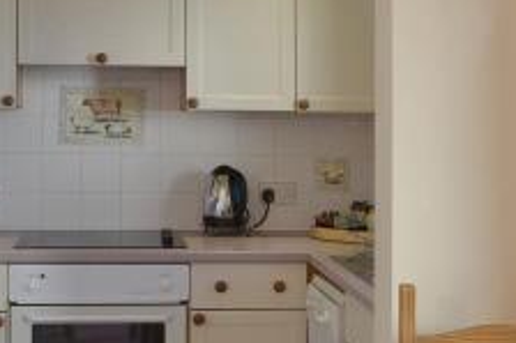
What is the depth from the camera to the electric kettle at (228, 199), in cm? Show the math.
Edges: (225, 164), (225, 232)
Real size across the line of sight: about 25.6 cm
Size in pixels = 232 - 164 = 68 px
Focal length: about 950 px
Distance = focal length * real size / size in pixels = 950 * 25.6 / 68 = 357.6 cm
